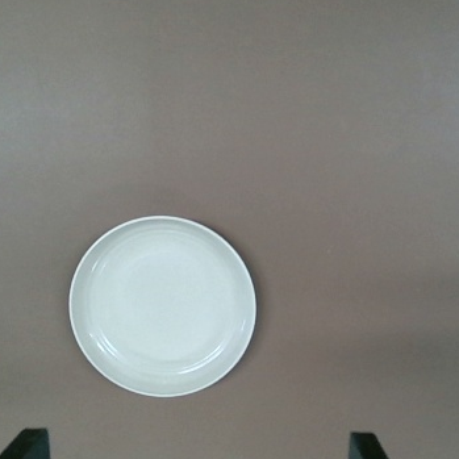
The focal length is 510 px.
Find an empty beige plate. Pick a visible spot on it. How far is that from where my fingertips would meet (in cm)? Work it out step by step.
Where the fingertips would meet: at (203, 443), depth ≈ 16.4 cm
Empty beige plate: at (162, 307), depth ≈ 56.0 cm
Forward = object depth - fingertip depth = 56.0 - 16.4 = 39.6 cm
Right of the fingertips ≈ -7.1 cm
Down from the fingertips ≈ -0.6 cm
Straight-line distance = √(forward² + right² + down²) = √(39.6² + (-7.1)² + (-0.6)²) = 40.2 cm
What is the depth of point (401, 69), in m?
0.524
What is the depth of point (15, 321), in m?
0.569
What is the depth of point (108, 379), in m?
0.579
